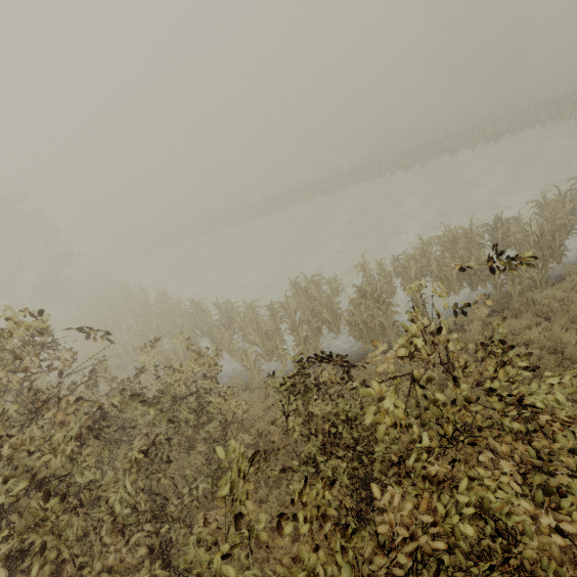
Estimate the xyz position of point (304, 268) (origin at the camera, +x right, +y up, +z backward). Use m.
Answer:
(1.00, 1.31, -21.04)

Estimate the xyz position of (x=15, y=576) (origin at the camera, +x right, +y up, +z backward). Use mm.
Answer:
(-3251, -3422, -4001)

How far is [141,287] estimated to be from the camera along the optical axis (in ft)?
86.4

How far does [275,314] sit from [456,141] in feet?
92.6

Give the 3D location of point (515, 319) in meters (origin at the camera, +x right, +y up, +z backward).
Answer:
(6.44, -0.87, -9.42)

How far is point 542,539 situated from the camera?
7.72 ft

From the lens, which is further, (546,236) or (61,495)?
(546,236)

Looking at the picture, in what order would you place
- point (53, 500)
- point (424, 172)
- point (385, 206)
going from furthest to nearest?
point (424, 172) > point (385, 206) > point (53, 500)

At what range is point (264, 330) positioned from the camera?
40.0 ft

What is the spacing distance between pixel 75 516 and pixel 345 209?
95.0ft

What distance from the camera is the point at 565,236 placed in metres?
10.9

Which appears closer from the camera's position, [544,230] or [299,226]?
[544,230]

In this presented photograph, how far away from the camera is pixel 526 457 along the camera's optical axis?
2912 millimetres

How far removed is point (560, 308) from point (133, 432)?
36.4 ft

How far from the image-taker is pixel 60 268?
97.8 feet

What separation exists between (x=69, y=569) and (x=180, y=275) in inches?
1091

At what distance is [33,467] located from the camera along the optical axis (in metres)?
4.06

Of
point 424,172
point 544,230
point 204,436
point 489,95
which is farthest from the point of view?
point 489,95

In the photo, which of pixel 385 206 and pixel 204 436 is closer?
pixel 204 436
